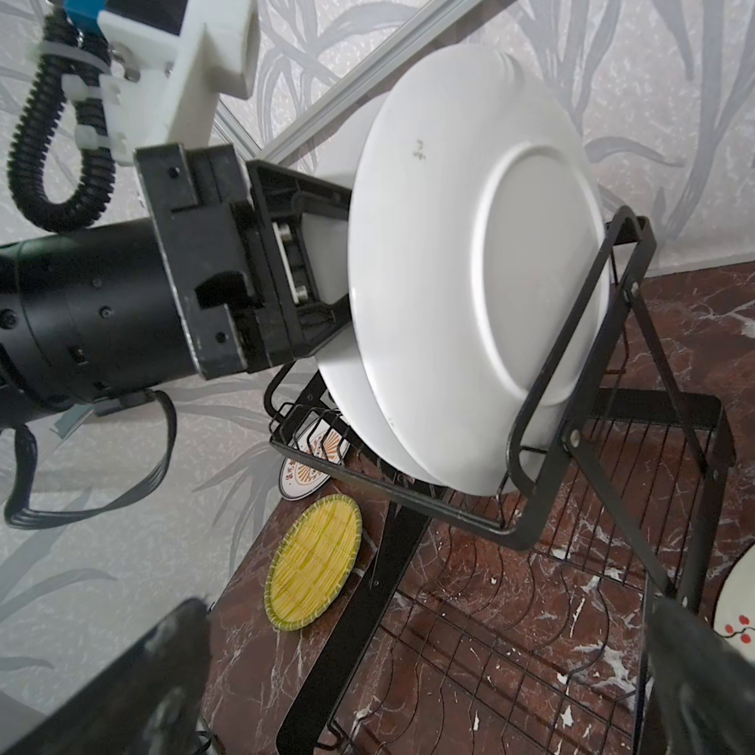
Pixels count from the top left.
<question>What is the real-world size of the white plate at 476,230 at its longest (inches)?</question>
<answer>6 inches</answer>
